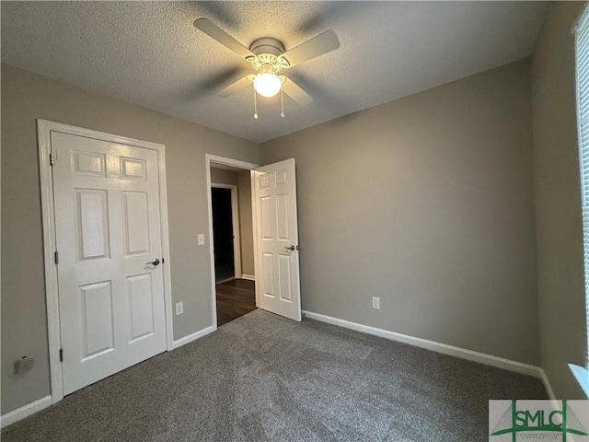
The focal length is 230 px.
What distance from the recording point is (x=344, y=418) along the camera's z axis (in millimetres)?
1468

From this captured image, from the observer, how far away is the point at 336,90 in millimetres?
2100

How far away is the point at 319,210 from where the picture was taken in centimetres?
291

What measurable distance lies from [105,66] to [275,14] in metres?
1.31

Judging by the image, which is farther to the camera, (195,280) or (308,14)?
(195,280)

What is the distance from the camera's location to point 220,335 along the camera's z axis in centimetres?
264

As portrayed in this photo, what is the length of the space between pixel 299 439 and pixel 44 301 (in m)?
2.00

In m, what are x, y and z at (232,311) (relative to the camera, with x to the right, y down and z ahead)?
(-0.90, 1.31, 3.37)

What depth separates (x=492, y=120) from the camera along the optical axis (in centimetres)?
187

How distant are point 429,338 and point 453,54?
236 centimetres

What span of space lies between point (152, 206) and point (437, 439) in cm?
278

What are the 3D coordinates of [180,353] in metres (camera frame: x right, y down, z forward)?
(-1.13, 1.31, 2.31)

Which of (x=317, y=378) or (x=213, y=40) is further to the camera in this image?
(x=317, y=378)

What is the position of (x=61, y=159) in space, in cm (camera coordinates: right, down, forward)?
(-179, -47, 178)

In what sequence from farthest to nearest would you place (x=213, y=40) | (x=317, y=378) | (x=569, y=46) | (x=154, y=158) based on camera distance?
1. (x=154, y=158)
2. (x=317, y=378)
3. (x=213, y=40)
4. (x=569, y=46)

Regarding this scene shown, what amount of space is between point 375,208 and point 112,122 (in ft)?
8.60

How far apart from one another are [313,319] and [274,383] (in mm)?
1245

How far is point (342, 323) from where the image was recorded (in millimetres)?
2754

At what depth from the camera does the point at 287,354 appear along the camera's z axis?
86.5 inches

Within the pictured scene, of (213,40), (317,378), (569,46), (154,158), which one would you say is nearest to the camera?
(569,46)

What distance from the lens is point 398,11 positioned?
1.29 meters

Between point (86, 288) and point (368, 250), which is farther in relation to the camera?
point (368, 250)

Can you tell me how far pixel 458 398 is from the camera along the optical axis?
5.22 feet
